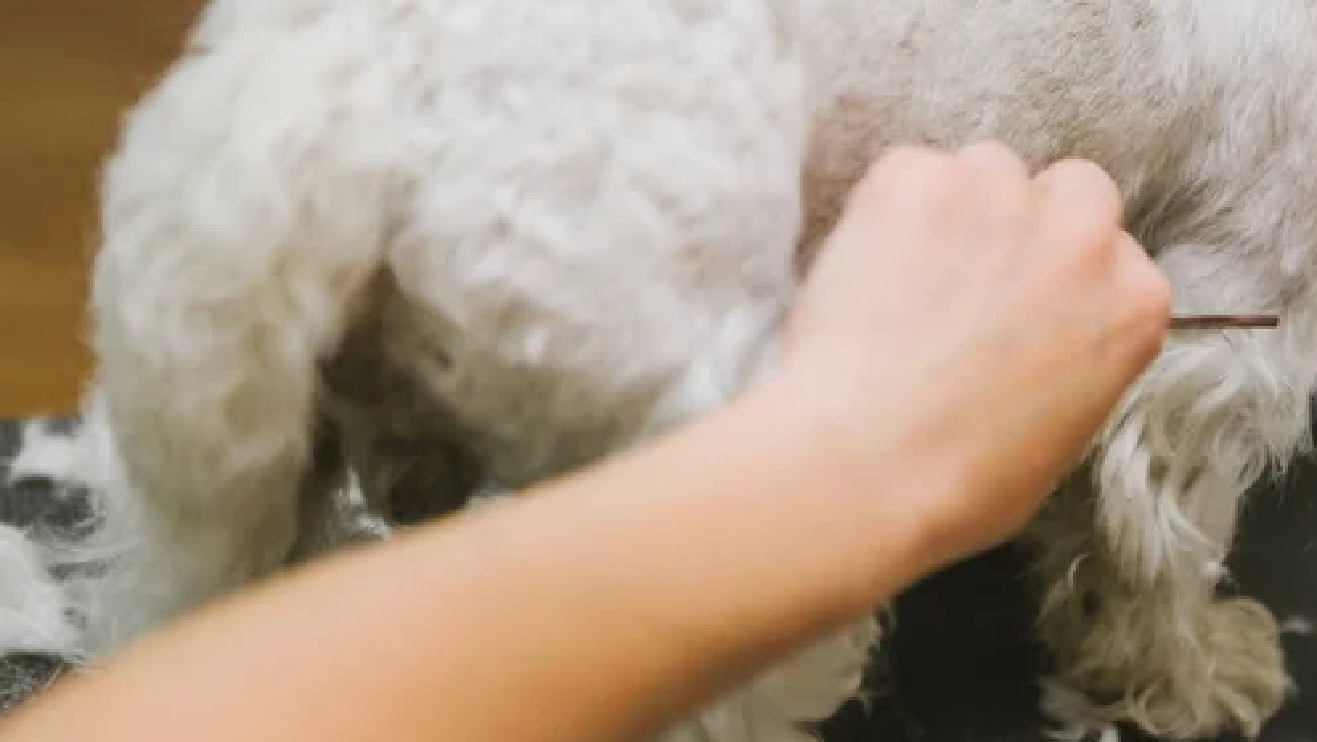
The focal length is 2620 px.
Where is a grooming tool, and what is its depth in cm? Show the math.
Pixel: (1225, 321)
Edges: (1172, 324), (1278, 319)
Apparent size = sqrt((1278 - 1172)^2 + (324 - 319)^2) = 106 px
Real size ≈ 2.7 cm
Depth = focal length * real size / apparent size = 2620 * 2.7 / 106 = 66.7 cm
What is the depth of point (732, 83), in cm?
58.6
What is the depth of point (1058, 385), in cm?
54.0
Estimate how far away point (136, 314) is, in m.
0.566
